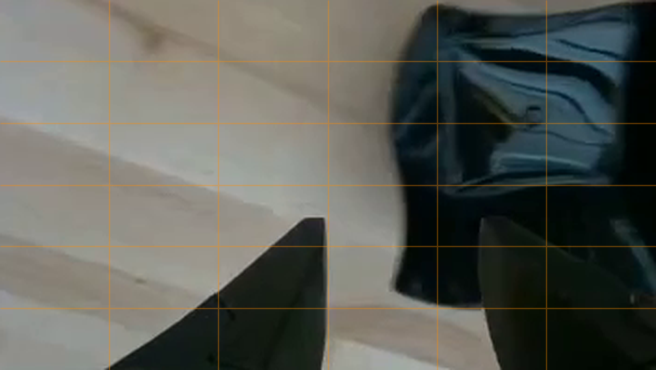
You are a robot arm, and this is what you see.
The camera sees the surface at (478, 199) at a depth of 0.172 m.
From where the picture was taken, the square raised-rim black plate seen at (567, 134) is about 0.163 m away.
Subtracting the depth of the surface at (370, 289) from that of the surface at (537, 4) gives -0.059 m.
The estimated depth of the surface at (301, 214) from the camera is 0.200 m.
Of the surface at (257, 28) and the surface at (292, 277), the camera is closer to the surface at (292, 277).
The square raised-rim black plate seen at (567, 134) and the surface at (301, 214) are 0.086 m apart.
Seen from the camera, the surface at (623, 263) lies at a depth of 0.172 m.
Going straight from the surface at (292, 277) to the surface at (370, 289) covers 0.140 m.
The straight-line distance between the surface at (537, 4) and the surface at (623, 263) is 0.078 m.
